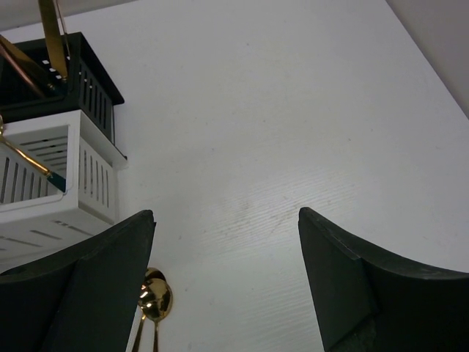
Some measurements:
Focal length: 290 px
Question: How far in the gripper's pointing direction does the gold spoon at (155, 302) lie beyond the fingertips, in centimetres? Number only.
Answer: 2.2

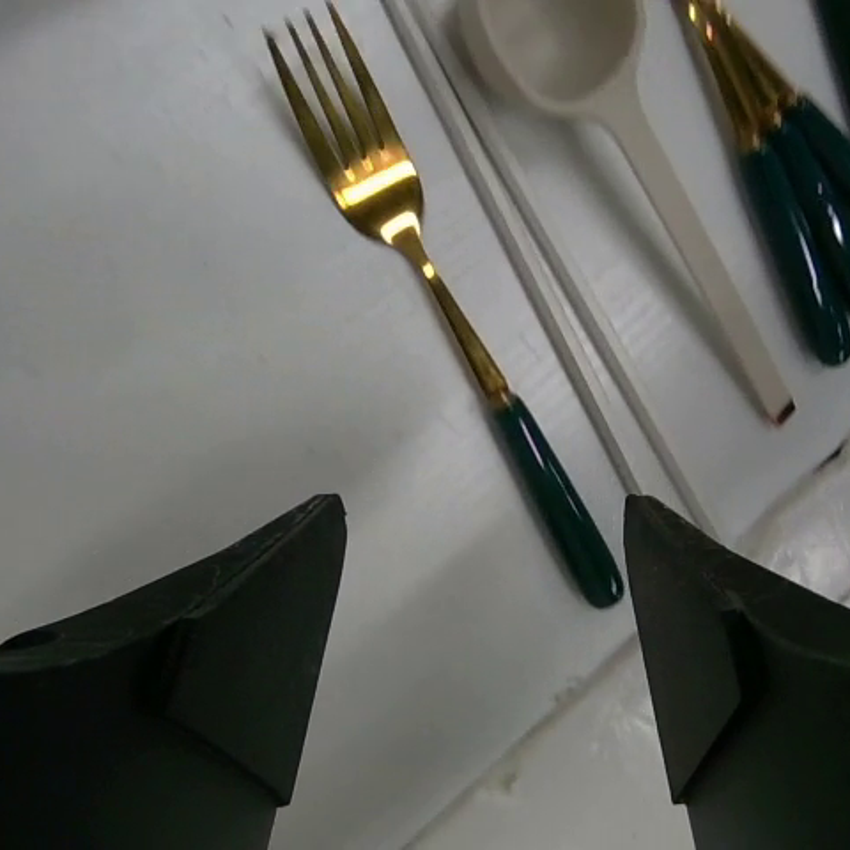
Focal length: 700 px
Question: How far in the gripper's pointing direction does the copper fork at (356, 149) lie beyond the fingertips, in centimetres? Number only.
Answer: 9.3

